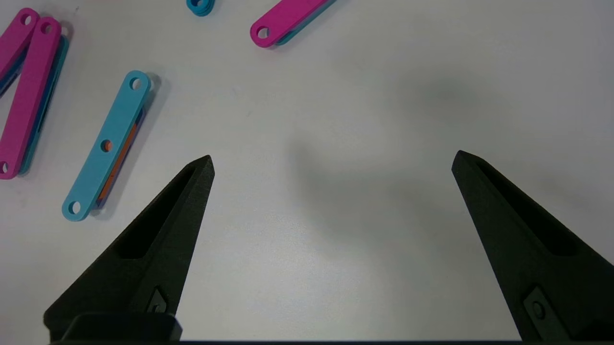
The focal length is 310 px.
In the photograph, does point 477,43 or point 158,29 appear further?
point 158,29

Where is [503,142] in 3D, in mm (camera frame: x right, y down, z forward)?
(125, -22, 199)

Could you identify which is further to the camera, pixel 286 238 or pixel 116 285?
pixel 286 238

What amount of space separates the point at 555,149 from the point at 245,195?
0.203m

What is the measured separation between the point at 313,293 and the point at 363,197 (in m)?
0.072

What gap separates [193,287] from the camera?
21.9 cm

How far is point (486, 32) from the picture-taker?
206 mm

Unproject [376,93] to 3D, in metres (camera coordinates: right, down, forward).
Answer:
(0.046, -0.057, 0.213)

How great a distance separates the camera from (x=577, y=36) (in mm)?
199

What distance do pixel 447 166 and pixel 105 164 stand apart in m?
0.237

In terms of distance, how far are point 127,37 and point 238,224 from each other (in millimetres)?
172

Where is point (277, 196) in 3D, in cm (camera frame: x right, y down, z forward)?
(-2.2, 1.4, 21.6)

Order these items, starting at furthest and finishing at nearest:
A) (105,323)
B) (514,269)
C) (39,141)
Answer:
(39,141) > (514,269) > (105,323)

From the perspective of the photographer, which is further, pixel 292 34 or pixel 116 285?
pixel 292 34

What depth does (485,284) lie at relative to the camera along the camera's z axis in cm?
19.3

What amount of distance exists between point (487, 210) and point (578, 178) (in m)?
0.146

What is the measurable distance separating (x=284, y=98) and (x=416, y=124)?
0.302 ft

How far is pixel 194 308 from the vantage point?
0.218 metres

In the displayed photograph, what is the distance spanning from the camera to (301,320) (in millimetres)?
207

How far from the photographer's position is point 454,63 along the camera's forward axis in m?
0.208

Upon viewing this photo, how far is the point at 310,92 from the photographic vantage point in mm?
219

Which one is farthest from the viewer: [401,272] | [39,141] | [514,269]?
[39,141]

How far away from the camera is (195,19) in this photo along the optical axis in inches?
9.27
